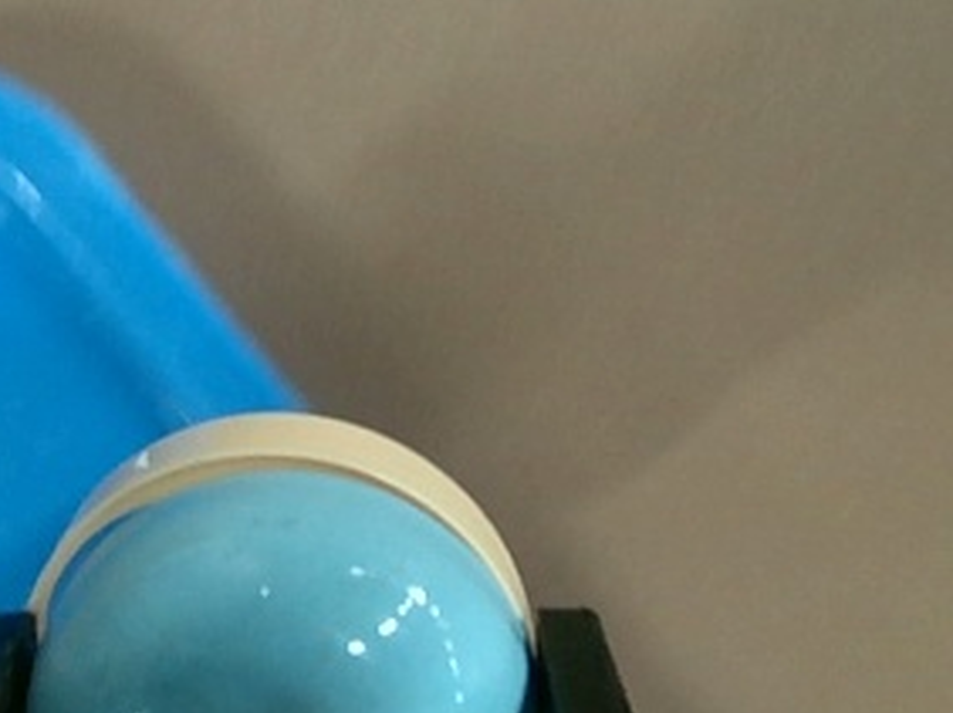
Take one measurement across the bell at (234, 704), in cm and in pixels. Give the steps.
Physical span ≈ 5.3 cm
Edge pixels: (28, 704), (528, 704)
Span in pixels = 528 − 28 = 500 px
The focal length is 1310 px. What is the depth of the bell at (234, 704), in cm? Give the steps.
Distance = focal length × physical span ÷ span in pixels = 1310 × 5.3 ÷ 500 = 13.9 cm
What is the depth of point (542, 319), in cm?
24.5
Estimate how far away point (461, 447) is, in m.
0.248
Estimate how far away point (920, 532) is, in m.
0.253
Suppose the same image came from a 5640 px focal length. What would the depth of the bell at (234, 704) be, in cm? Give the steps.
Distance = focal length × physical span ÷ span in pixels = 5640 × 5.3 ÷ 500 = 59.8 cm
